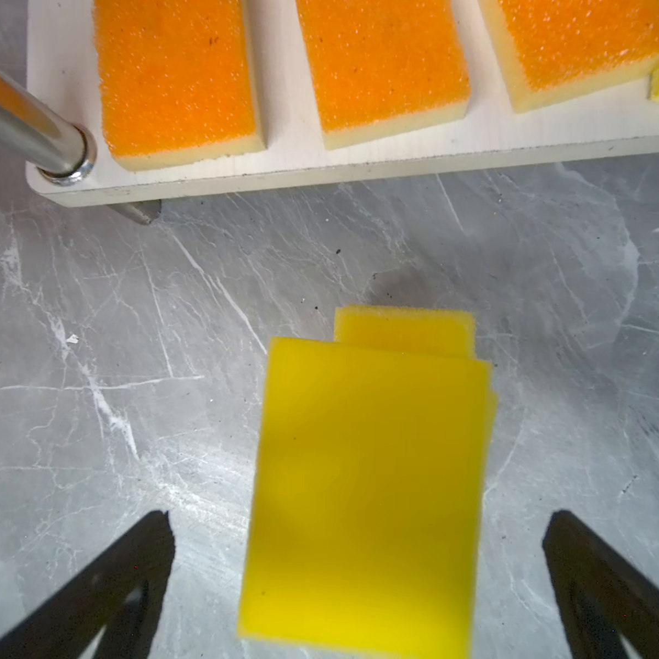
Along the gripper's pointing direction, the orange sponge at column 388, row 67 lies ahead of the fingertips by 13.4 centimetres.
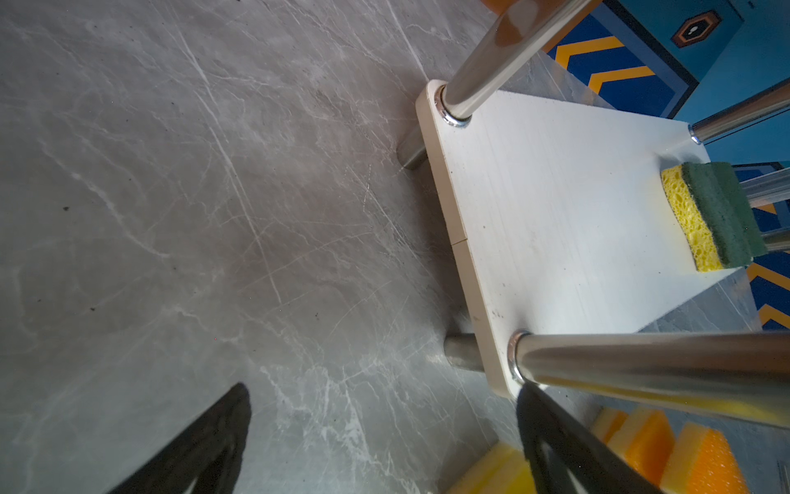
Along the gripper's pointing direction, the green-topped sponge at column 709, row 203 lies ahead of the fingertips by 21.9 centimetres.
